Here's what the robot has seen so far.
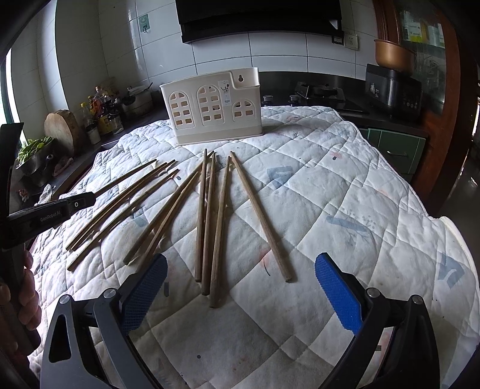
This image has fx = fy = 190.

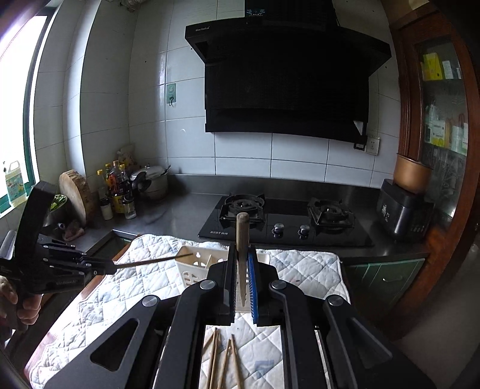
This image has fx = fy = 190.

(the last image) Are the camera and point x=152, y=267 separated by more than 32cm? Yes
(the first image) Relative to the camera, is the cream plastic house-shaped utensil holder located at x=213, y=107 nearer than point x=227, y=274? No
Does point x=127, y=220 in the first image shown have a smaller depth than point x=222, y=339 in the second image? Yes
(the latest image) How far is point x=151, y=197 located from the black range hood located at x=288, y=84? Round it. 99cm
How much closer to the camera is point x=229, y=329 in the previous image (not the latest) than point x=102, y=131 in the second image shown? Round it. 72cm
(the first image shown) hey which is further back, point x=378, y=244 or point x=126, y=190 Point x=126, y=190
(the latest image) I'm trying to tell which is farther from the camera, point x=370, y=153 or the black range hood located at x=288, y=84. Point x=370, y=153
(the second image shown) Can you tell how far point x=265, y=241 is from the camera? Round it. 69cm
